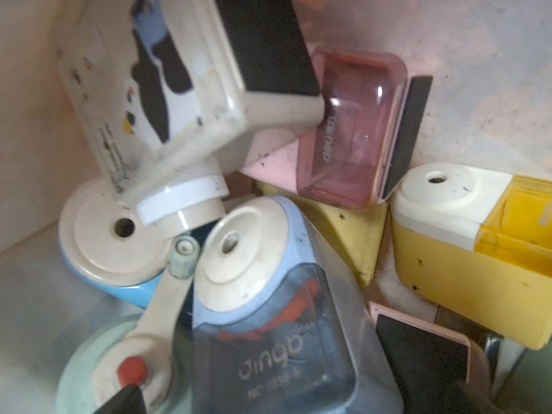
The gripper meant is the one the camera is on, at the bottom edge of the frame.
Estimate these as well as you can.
Camera distance of the yellow sharpener at (494, 235)? Tell me briefly.
Estimated at 12.6 cm.

I need to line up with the yellow sharpener at (494, 235). How far sideways? Answer in a sentence.
It's 8.3 cm to the right.

